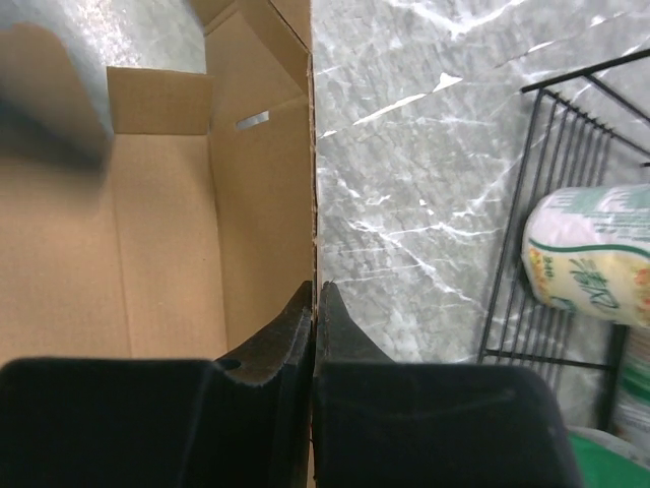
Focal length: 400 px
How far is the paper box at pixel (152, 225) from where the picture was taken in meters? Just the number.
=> 0.206
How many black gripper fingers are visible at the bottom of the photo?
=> There are two black gripper fingers.
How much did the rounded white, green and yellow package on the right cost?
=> Can't tell from the photo.
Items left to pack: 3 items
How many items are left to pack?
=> There are 3 items left to pack.
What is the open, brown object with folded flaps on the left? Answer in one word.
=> Box
